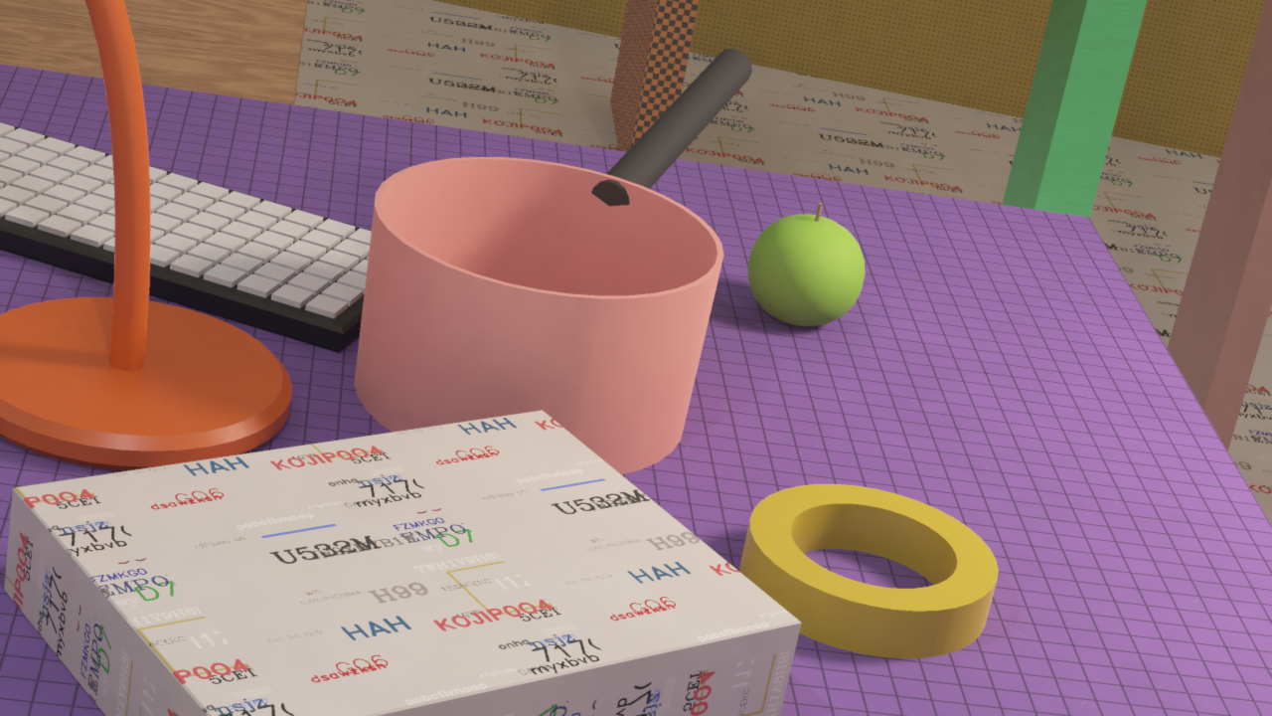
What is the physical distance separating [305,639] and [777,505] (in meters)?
0.291

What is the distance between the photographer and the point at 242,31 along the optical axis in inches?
114.12

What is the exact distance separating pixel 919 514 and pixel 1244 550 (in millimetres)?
188

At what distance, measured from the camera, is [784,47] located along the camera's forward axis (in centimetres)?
435.1

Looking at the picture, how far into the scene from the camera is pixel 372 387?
4.107ft

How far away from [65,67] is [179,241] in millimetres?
1612

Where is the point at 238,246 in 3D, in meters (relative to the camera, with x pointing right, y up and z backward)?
(-0.208, 0.058, -1.371)

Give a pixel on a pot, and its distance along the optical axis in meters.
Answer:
[552,242], 1.352 meters

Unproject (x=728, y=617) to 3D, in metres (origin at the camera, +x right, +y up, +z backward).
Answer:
(0.037, -0.103, -1.041)

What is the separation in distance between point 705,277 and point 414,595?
0.280 meters

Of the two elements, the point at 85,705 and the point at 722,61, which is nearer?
the point at 85,705

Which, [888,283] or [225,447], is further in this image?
[888,283]

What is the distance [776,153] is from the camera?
3983 mm

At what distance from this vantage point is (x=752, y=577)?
45.55 inches

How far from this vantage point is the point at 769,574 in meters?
1.144

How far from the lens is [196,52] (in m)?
2.905

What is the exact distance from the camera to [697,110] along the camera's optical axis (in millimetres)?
1406
